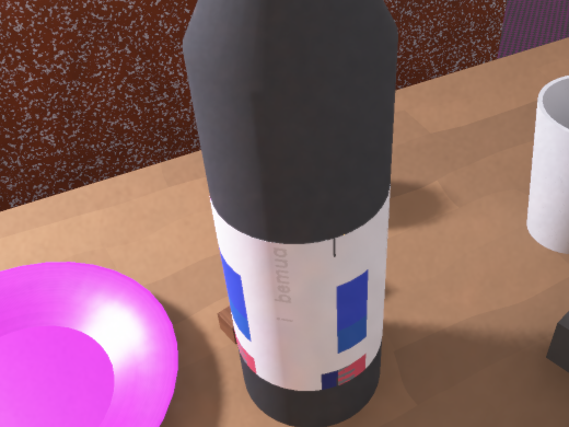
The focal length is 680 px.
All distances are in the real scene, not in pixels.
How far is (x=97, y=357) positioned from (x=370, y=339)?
188mm

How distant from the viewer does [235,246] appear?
1.037 feet

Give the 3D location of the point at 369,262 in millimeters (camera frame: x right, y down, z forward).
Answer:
(41, 24, 324)

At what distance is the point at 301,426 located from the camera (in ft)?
1.313

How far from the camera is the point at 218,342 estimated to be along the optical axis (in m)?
0.453

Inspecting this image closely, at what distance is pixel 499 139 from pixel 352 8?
390 millimetres

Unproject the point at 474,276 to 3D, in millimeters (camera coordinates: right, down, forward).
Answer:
(136, 45, 481)

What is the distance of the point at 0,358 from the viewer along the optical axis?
45.1cm

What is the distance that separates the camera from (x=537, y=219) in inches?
19.27

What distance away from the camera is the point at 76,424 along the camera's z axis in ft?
1.344

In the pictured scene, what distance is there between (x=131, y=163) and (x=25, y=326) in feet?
1.463

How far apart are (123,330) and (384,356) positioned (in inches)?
6.87

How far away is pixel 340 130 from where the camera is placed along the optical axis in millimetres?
262

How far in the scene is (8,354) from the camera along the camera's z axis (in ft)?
1.486

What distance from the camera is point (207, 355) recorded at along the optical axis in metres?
0.446

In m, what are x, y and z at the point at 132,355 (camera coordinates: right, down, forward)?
(-0.098, 0.092, 0.438)
